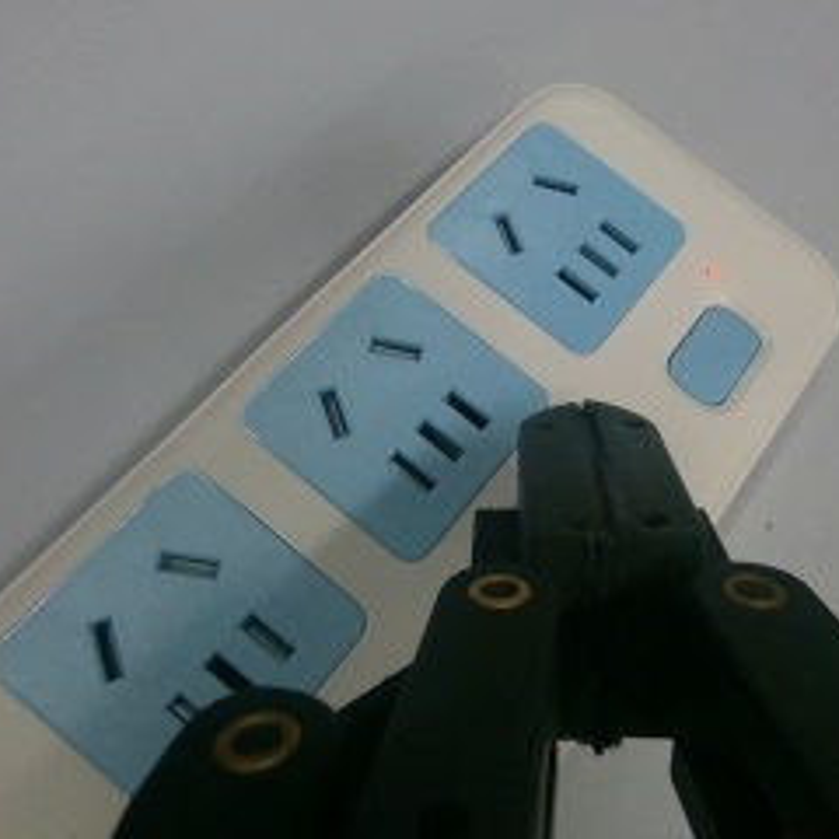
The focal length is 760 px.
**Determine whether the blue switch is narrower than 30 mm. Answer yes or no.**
yes

